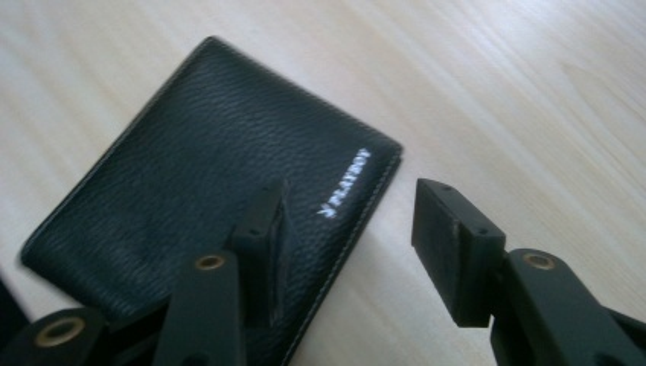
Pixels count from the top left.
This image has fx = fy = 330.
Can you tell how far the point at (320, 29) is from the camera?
16.7 cm
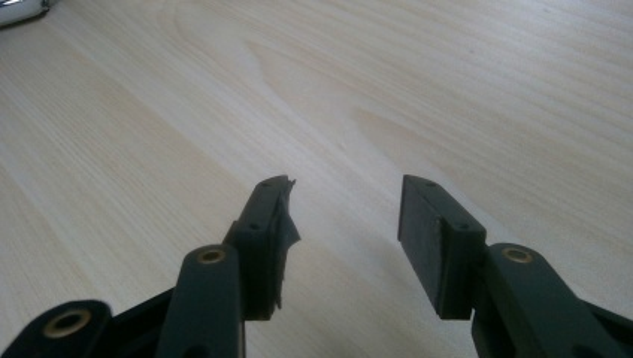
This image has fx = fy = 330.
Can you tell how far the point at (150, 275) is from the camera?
15.0 cm
